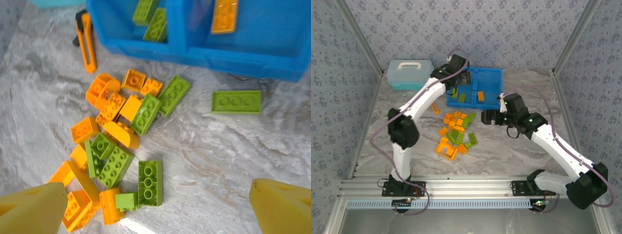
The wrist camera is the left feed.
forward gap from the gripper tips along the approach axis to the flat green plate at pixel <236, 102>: 7.1in
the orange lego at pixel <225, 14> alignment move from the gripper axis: 4.1in to the right / 3.6in up
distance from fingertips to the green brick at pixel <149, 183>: 7.9in
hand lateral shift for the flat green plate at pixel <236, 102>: 4.4in to the right
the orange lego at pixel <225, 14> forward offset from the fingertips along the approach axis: 10.1in
